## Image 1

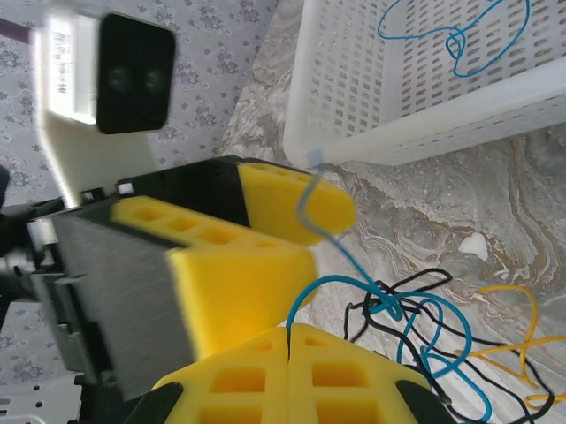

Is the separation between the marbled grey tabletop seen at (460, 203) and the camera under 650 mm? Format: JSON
{"answer": true}
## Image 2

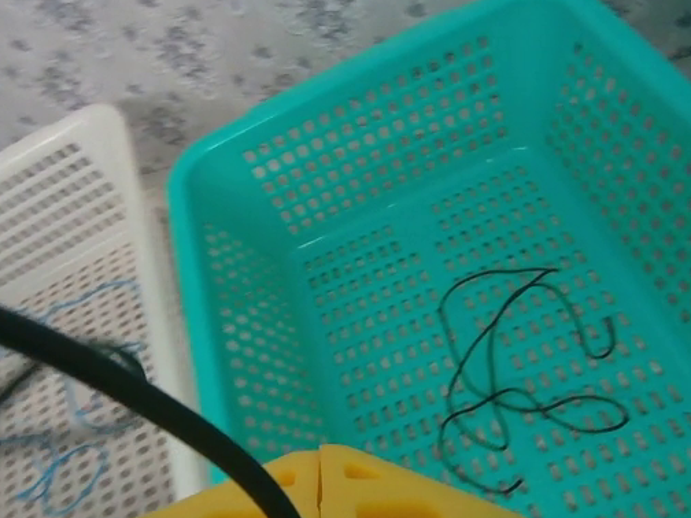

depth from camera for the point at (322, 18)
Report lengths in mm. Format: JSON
{"answer_mm": 378}
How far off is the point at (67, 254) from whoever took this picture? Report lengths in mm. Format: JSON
{"answer_mm": 454}
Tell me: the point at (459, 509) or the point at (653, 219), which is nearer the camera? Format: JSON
{"answer": "point at (459, 509)"}
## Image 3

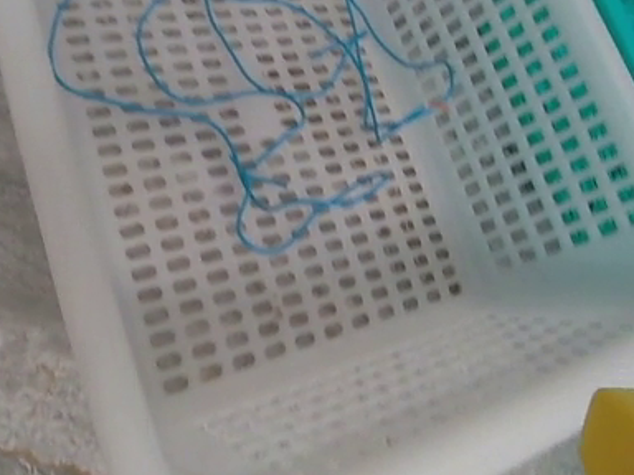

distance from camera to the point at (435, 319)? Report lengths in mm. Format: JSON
{"answer_mm": 334}
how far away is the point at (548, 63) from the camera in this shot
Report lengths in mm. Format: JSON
{"answer_mm": 318}
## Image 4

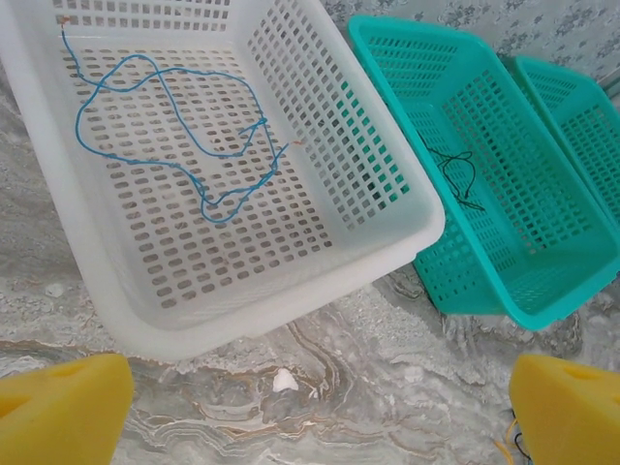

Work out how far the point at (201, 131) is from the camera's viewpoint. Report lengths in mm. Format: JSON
{"answer_mm": 362}
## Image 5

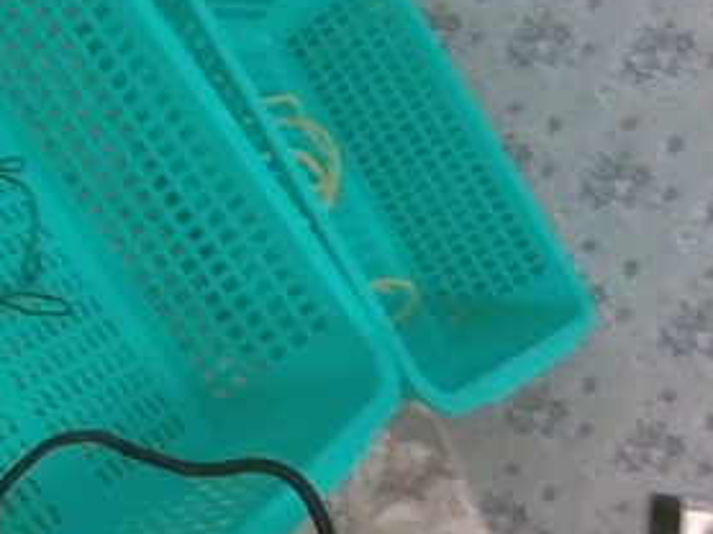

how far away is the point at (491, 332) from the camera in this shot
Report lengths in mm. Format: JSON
{"answer_mm": 697}
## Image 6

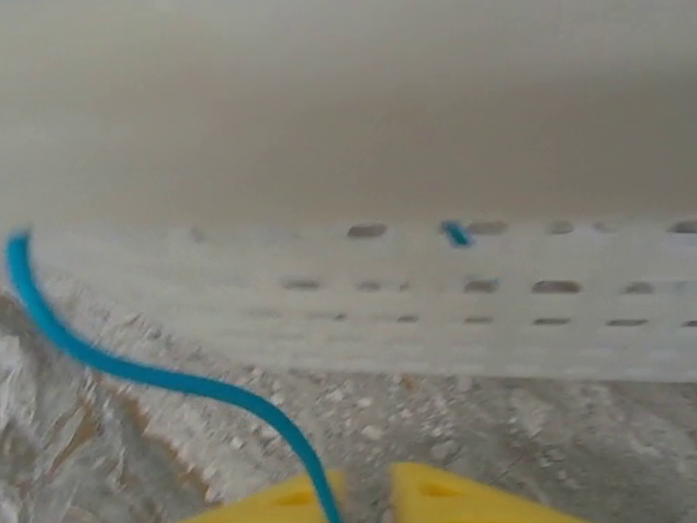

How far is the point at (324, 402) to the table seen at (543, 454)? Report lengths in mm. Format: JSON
{"answer_mm": 49}
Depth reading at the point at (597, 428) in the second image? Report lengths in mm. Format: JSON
{"answer_mm": 284}
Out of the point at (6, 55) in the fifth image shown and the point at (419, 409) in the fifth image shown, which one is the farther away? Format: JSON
{"answer": "point at (419, 409) in the fifth image shown"}
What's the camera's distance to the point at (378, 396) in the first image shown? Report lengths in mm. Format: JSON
{"answer_mm": 58}
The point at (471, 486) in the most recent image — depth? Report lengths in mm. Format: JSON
{"answer_mm": 79}
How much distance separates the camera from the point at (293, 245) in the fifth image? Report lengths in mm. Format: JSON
{"answer_mm": 499}
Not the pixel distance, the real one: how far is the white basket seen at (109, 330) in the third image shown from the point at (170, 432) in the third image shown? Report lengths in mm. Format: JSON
{"answer_mm": 111}
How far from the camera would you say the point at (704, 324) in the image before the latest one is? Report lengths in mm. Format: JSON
{"answer_mm": 681}
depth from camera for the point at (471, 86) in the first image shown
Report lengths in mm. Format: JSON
{"answer_mm": 283}
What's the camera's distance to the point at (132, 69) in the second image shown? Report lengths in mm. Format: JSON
{"answer_mm": 414}
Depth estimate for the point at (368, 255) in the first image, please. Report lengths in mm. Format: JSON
{"answer_mm": 321}
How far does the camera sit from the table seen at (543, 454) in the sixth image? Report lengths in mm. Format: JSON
{"answer_mm": 112}
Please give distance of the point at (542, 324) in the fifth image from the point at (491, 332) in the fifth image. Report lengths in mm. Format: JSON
{"answer_mm": 35}
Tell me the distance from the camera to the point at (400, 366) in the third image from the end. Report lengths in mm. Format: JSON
{"answer_mm": 358}
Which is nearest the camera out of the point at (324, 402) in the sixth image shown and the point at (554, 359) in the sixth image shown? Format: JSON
{"answer": "point at (554, 359) in the sixth image shown"}
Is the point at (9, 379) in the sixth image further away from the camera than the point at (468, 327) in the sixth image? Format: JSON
{"answer": true}
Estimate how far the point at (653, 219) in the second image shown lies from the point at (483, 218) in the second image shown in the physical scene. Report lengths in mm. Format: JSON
{"answer_mm": 103}
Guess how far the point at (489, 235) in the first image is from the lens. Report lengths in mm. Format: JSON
{"answer_mm": 245}
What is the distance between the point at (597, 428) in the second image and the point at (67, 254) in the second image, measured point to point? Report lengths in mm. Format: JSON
{"answer_mm": 422}
